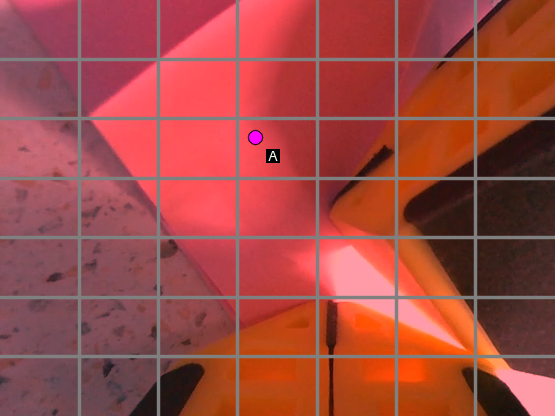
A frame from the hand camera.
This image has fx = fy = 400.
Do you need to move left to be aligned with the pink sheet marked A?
Yes
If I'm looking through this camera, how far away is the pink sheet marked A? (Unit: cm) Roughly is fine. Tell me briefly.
Close to 8 centimetres.
